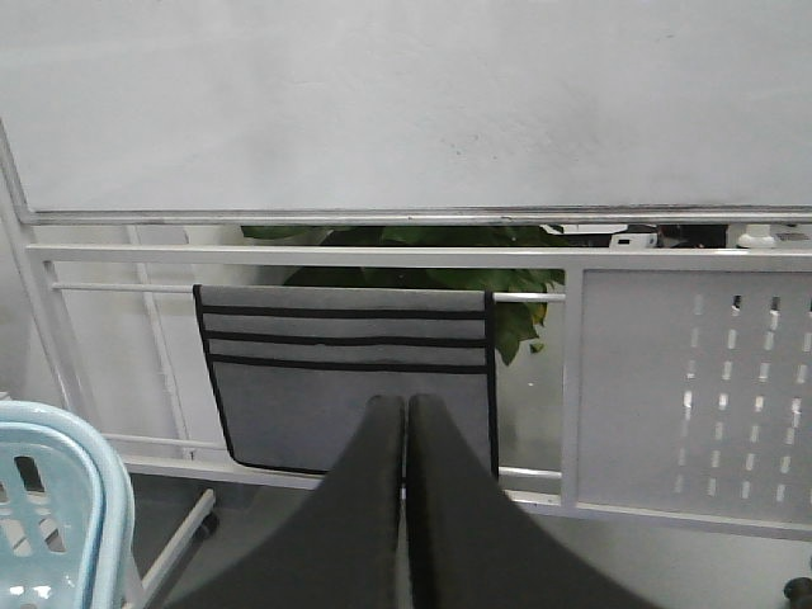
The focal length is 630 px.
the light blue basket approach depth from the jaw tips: 4.8 inches.
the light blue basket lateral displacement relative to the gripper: 5.8 inches left.
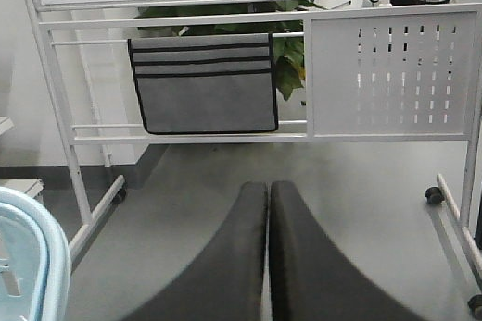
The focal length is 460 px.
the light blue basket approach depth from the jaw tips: 5.0 inches.
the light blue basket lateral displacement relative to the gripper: 5.8 inches left.
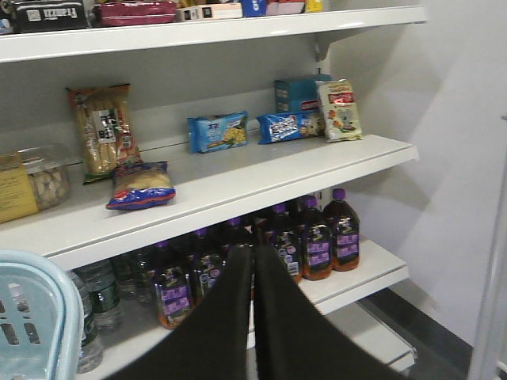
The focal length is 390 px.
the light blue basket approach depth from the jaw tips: 4.9 inches.
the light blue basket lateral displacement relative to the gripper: 5.7 inches left.
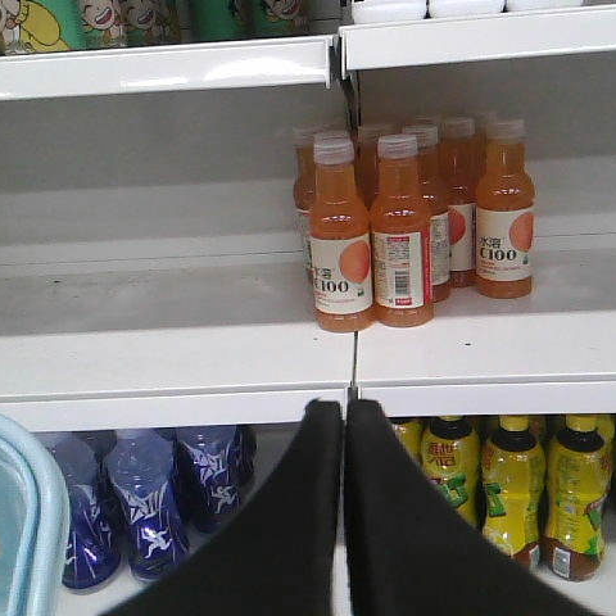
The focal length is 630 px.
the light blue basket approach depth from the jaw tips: 4.8 inches.
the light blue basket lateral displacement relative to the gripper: 5.8 inches left.
